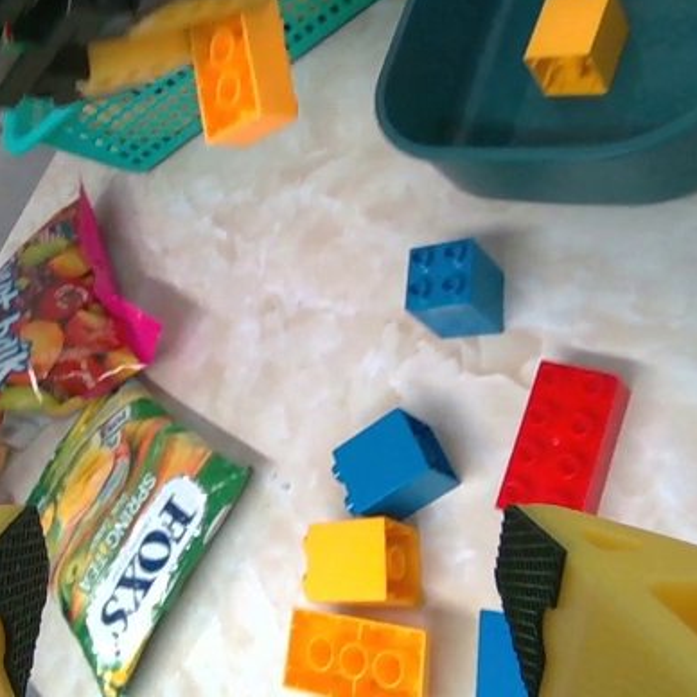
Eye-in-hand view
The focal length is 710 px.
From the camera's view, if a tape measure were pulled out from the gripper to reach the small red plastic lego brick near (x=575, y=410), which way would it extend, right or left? right
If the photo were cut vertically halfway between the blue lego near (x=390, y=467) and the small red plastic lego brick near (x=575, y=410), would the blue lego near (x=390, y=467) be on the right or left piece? left
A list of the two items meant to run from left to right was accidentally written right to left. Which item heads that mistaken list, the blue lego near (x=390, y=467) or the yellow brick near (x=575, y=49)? the yellow brick
